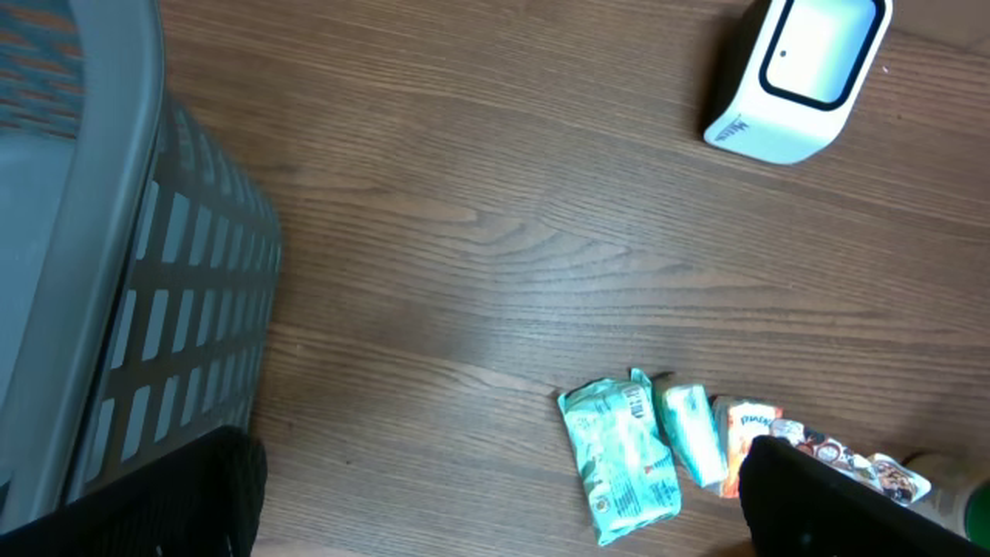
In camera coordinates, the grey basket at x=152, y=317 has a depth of one hundred seventy-seven millimetres.
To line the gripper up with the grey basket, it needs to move one hundred twenty-two millimetres left.
